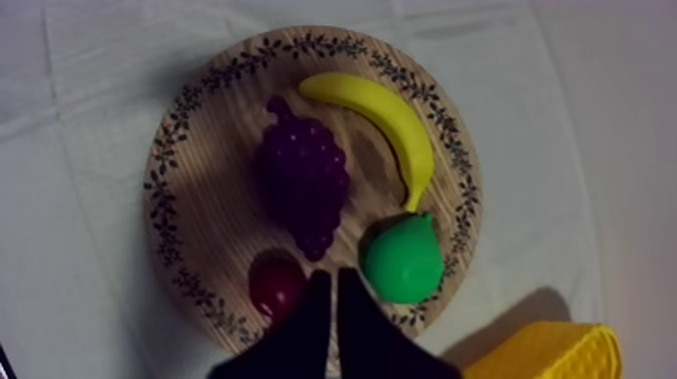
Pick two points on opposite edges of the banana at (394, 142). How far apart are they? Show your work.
Actual span ≈ 12.8 cm
Edges: (331, 72), (429, 181)
Apparent span = √((429 − 331)² + (181 − 72)²) = 147 px
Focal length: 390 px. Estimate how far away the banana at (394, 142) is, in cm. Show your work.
Depth = focal length × actual span / apparent span = 390 × 12.8 / 147 = 34.0 cm
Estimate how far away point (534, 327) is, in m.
0.366
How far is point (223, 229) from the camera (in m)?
0.310
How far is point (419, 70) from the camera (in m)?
0.362
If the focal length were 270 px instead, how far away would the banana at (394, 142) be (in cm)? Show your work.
Depth = focal length × actual span / apparent span = 270 × 12.8 / 147 = 23.5 cm
